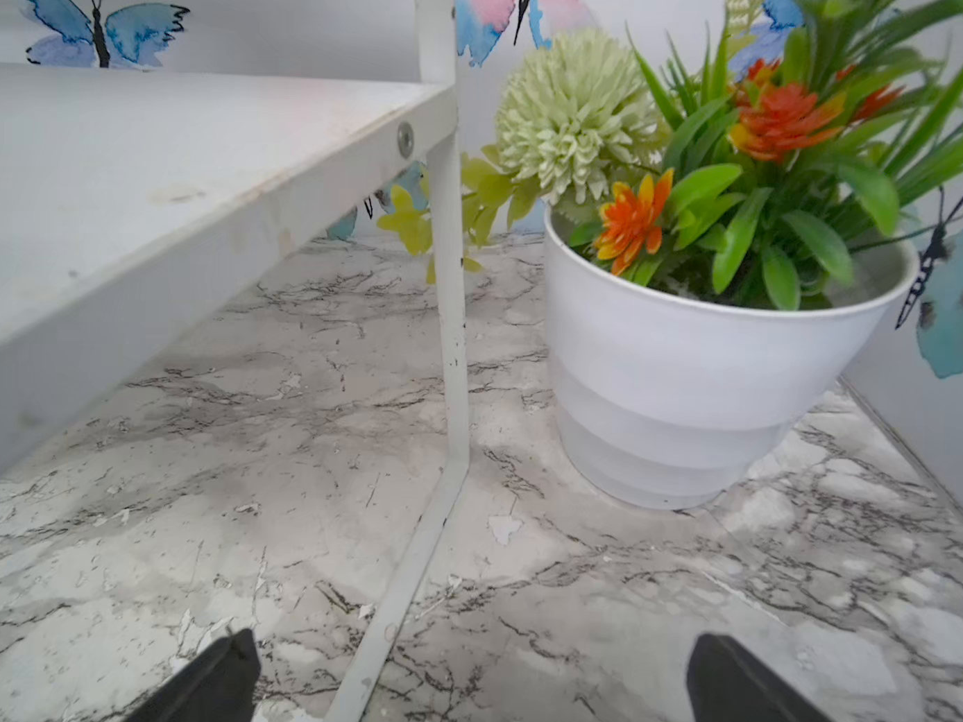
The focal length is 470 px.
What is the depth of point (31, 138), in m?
0.111
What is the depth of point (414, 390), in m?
0.293
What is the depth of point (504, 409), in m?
0.279
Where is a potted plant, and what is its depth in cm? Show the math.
Position in the image: (759, 268)
Endpoints: (588, 30), (890, 308)
Size in the image = sqrt((890 - 588)**2 + (308 - 30)**2) = 410 px
Real size ~ 13.6 cm
Depth = focal length * real size / size in the image = 470 * 13.6 / 410 = 15.6 cm
